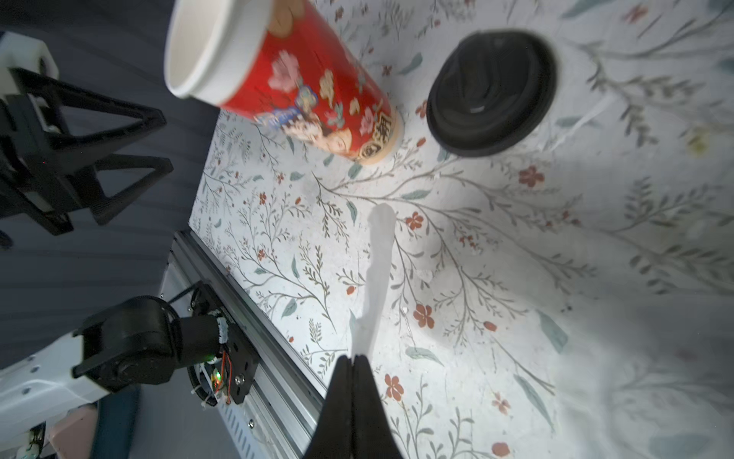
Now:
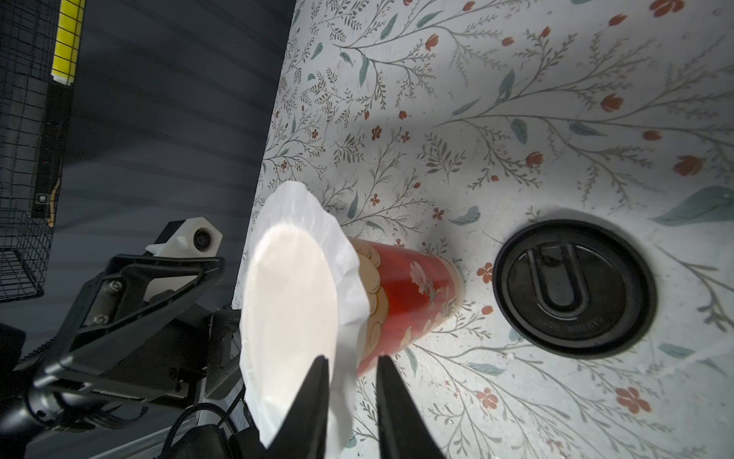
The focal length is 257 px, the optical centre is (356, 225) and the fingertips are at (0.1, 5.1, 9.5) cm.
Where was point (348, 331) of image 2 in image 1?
out of view
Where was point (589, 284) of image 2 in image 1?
[501, 68]
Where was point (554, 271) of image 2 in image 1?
[474, 70]
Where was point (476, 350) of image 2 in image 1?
[408, 182]
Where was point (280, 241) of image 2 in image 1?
out of view
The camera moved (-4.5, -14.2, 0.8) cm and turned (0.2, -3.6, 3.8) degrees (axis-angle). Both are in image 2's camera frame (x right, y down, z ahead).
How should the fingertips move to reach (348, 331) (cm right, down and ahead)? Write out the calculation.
Same point in image 1: out of view, so can't triangulate
Depth by eye ≈ 9.8 cm
Right of the camera ≈ -0.3 cm
Down from the camera ≈ 3.7 cm
From the fingertips = (right, down, depth) - fingertips = (-0.3, 3.7, 9.8) - (0.1, 5.1, 9.5) = (-0.4, -1.4, 0.3) cm
Is that point where the fingertips would close? maybe
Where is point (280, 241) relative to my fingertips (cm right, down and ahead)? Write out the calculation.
Same point in image 1: out of view, so can't triangulate
Depth by eye ≈ 13.5 cm
Right of the camera = (x - centre x) · depth / focal length = (280 - 356) · 13.5 / 257 = -4.0 cm
Down from the camera = (y - centre y) · depth / focal length = (241 - 225) · 13.5 / 257 = 0.8 cm
From the fingertips = (right, down, depth) - fingertips = (-4.0, 0.8, 13.5) - (0.1, 5.1, 9.5) = (-4.1, -4.3, 4.0) cm
Is that point where the fingertips would close? no
